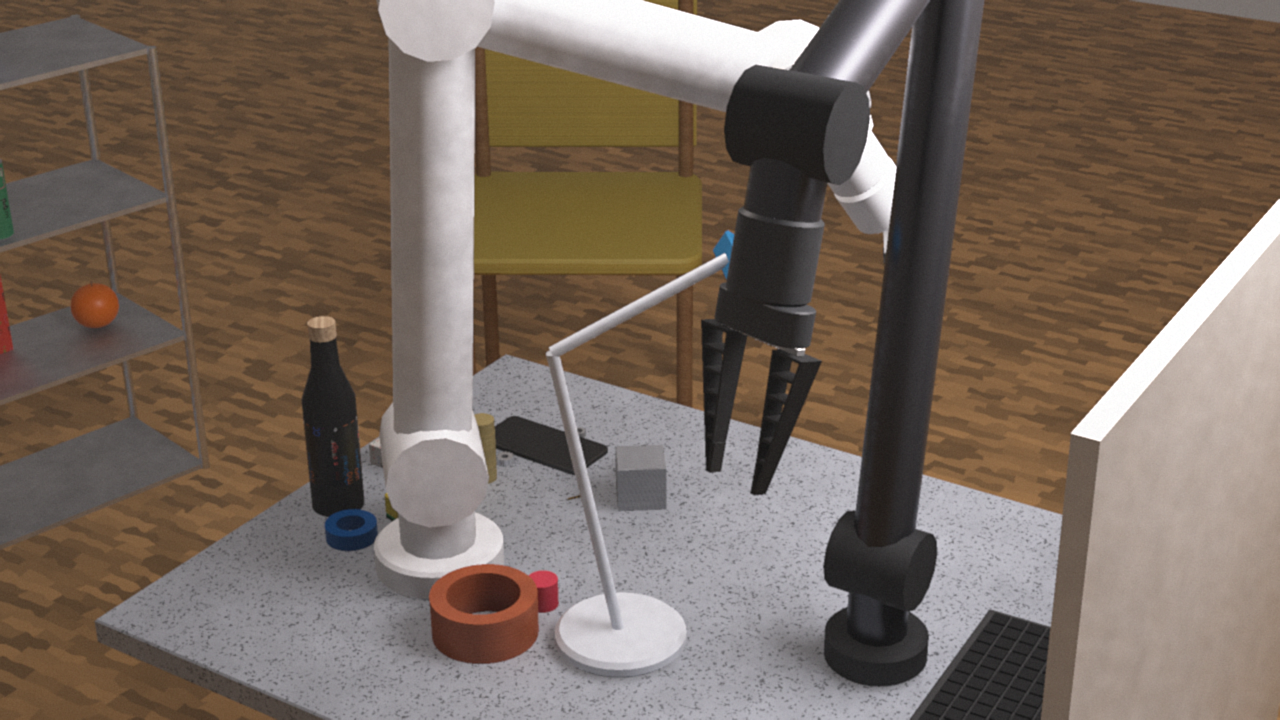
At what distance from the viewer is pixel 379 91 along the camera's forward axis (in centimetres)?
545.5

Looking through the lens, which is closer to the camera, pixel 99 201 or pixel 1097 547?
pixel 1097 547

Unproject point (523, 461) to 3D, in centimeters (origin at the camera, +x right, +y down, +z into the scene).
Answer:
(-13.9, 12.1, 227.6)

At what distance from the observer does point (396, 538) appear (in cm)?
205.9

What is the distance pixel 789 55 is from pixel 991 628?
0.610m

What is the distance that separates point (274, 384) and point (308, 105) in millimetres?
1708

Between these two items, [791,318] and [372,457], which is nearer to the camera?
[791,318]

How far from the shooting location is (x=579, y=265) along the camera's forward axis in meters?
3.237

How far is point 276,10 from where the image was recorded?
619.0 cm

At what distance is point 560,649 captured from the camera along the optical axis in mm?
1914

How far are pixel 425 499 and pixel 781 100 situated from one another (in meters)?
0.712

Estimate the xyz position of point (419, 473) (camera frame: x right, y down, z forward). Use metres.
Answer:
(-0.225, 0.116, 1.952)

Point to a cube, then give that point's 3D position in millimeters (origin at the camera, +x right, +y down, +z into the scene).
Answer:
(640, 477), at (1, 132, 2153)

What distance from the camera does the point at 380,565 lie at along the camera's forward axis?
2.029 metres

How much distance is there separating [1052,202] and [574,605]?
2.963 meters

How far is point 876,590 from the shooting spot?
183.2cm

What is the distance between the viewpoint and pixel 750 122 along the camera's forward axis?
4.730 ft

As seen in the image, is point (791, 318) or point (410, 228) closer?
point (791, 318)
